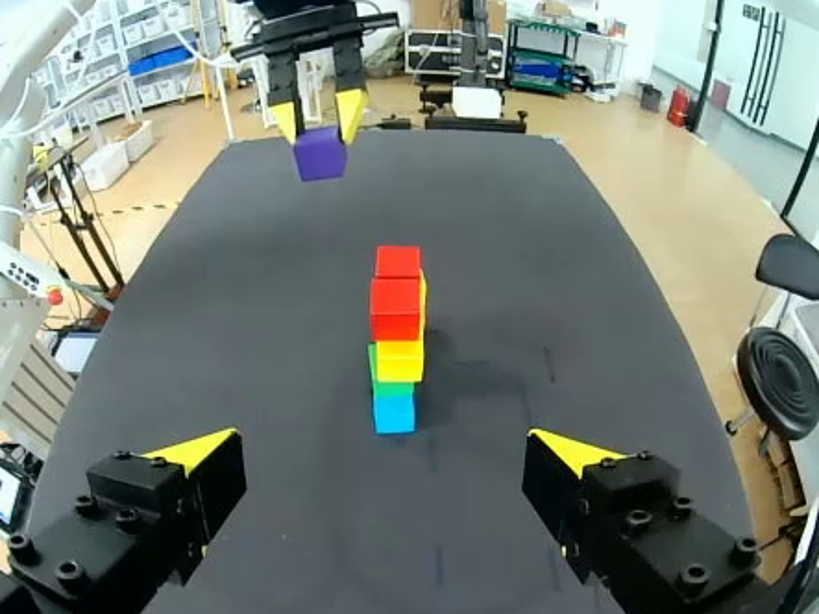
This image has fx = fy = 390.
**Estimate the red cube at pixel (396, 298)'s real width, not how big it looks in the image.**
approx. 3.0cm

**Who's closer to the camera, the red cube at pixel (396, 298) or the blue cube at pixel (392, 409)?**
the red cube

